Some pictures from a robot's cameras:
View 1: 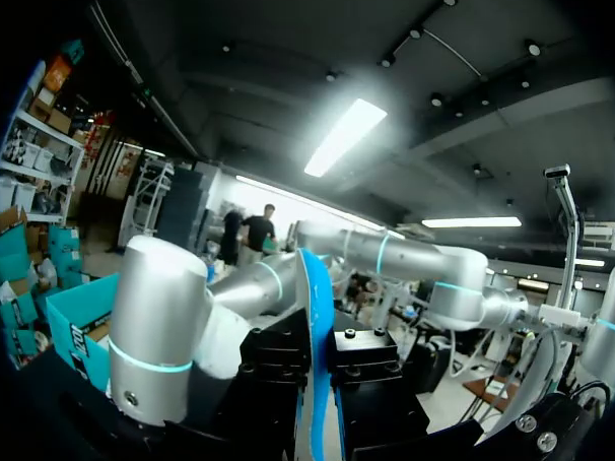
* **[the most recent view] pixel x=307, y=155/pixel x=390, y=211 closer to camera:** Pixel x=307, y=155
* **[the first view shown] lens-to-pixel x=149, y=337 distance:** 0.4 feet
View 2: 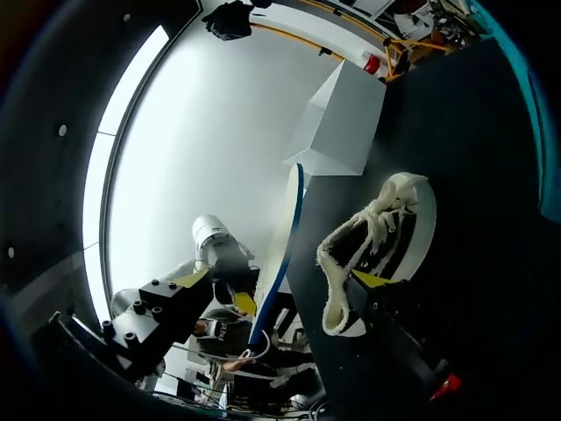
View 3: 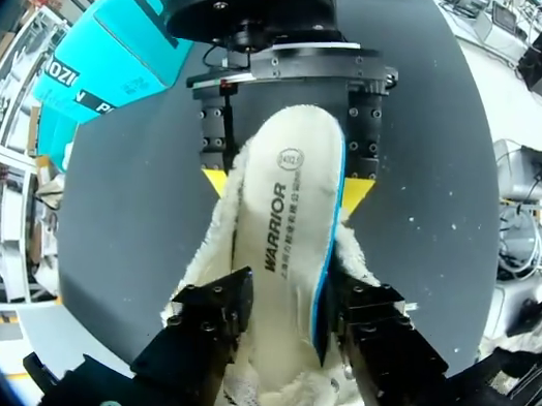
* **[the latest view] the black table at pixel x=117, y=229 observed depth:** 0.7 feet
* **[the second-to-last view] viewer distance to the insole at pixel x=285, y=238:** 0.5 feet
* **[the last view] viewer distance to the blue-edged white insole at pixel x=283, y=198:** 0.4 feet
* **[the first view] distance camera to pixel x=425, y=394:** 5.0 feet
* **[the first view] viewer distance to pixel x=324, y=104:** 7.9 feet
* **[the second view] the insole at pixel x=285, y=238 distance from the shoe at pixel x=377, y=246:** 0.4 feet
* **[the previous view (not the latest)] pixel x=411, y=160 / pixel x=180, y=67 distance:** 6.9 feet
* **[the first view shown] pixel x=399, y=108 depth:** 6.6 feet
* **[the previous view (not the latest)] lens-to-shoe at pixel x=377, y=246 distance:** 0.6 feet
